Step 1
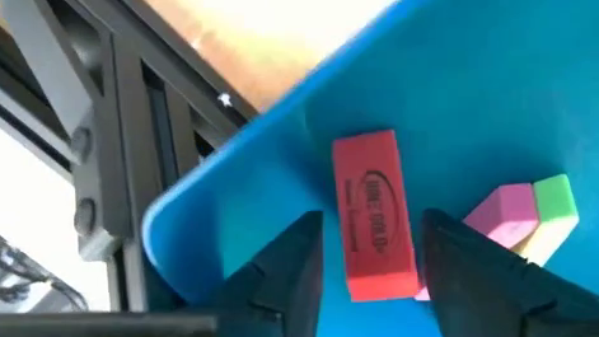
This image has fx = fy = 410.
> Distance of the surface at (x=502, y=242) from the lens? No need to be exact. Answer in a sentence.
The surface at (x=502, y=242) appears at a camera distance of 5 in.
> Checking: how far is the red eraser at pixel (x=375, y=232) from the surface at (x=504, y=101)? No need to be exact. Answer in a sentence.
The red eraser at pixel (x=375, y=232) and the surface at (x=504, y=101) sit about 2 in from each other.
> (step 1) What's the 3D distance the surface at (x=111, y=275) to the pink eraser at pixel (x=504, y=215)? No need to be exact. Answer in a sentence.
The segment joining the surface at (x=111, y=275) and the pink eraser at pixel (x=504, y=215) has a length of 4 in.
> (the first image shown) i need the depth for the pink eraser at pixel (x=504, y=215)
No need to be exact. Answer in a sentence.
The pink eraser at pixel (x=504, y=215) has a depth from the camera of 5 in.
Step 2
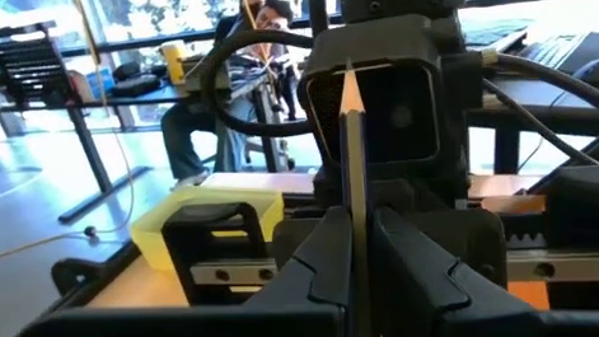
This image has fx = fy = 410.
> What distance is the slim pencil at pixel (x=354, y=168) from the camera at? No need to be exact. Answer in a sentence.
The range from the camera to the slim pencil at pixel (x=354, y=168) is 4 in.
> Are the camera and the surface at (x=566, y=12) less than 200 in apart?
yes
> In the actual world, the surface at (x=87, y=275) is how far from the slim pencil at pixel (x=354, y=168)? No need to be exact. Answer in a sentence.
Taking depth into account, the surface at (x=87, y=275) and the slim pencil at pixel (x=354, y=168) are 22 in apart.
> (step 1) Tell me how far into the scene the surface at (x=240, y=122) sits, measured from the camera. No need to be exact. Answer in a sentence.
In camera coordinates, the surface at (x=240, y=122) has a depth of 6 in.
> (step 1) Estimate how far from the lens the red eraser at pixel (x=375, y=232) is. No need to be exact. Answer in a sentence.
The camera is separated from the red eraser at pixel (x=375, y=232) by 4 in.
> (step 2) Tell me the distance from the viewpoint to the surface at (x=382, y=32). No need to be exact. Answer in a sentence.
Seen from the camera, the surface at (x=382, y=32) lies at a depth of 6 in.
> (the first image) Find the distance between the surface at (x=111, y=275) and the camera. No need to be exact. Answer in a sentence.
The z-distance from the camera to the surface at (x=111, y=275) is 4 in.
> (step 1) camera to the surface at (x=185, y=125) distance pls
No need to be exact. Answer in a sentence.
From the lens, the surface at (x=185, y=125) is about 5 in away.
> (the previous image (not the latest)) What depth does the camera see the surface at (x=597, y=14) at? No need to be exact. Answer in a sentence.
The distance between the camera and the surface at (x=597, y=14) comes out to 4 in.
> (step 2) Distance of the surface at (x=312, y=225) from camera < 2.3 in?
no
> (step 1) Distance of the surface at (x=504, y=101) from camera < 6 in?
yes
